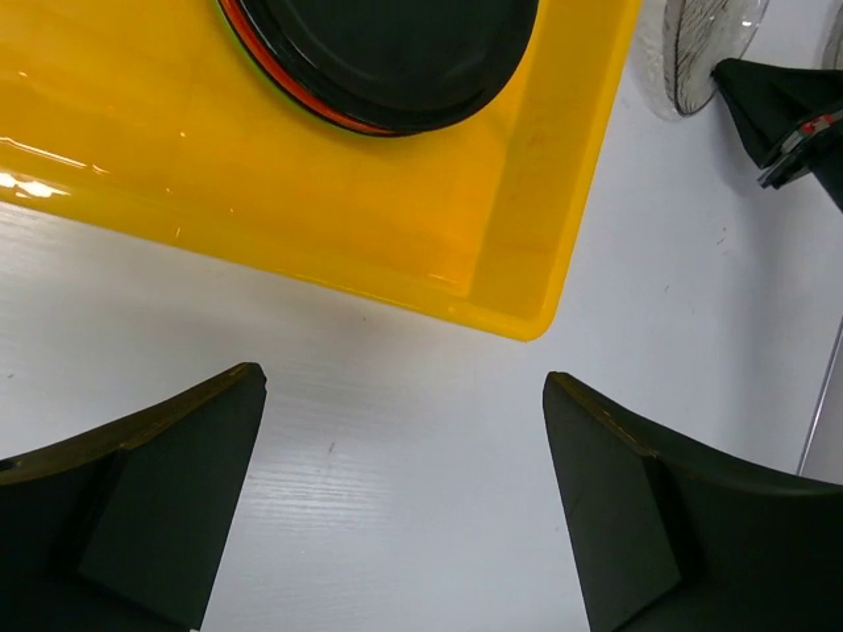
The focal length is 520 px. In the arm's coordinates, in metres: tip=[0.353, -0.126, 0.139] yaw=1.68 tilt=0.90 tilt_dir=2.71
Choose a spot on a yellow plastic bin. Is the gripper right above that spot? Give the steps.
Yellow plastic bin: at (145, 128)
Where the gripper would land: (271, 321)
Error right in the picture ≈ -0.051 m
Error up in the picture ≈ 0.086 m
Picture right, in the arm's axes = (cos(yaw), sin(yaw)) = (cos(1.68), sin(1.68)) = (-0.109, 0.994)
Picture up, in the arm's axes = (-sin(yaw), cos(yaw)) = (-0.994, -0.109)
Move = error right × picture right + error up × picture up = -0.051 × (-0.109, 0.994) + 0.086 × (-0.994, -0.109) = (-0.080, -0.060) m
Target = tip + move = (0.353, -0.126) + (-0.080, -0.060) = (0.273, -0.186) m
Distance to move = √((-0.080)² + (-0.060)²) = 0.100 m
Lined up (within 0.02 m)? 0.100 ≥ 0.02, so no
